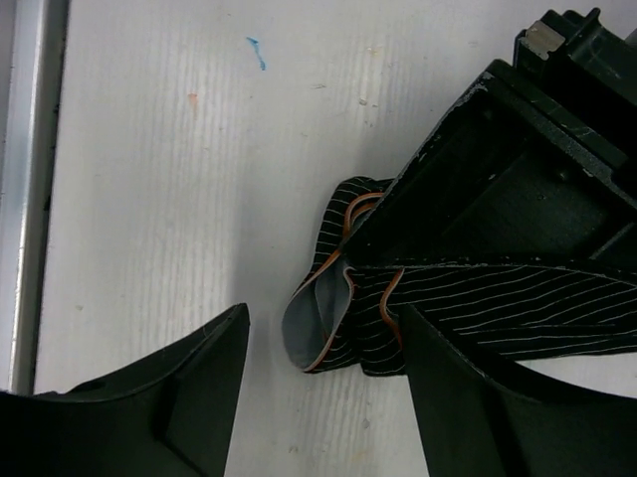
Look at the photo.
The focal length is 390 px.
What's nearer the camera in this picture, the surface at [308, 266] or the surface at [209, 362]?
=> The surface at [209, 362].
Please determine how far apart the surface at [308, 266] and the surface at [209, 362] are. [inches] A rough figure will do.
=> ~3 inches.
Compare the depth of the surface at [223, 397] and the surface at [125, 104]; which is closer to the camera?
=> The surface at [223, 397].
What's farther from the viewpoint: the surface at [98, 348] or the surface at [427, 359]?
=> The surface at [98, 348].
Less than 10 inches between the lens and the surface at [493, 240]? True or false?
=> True.
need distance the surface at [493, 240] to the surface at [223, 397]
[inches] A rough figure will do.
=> ~4 inches.
